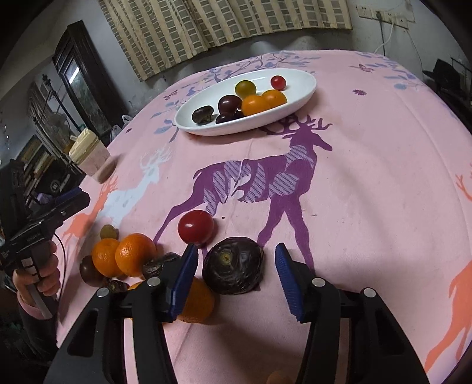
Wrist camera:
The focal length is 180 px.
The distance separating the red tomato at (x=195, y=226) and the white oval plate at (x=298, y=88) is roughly 29 centimeters.
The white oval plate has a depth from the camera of 26 centimeters.
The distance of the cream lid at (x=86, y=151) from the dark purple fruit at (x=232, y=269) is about 39 centimeters.
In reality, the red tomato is 3 centimeters wide.
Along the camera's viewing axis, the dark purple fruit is 11 centimeters out.
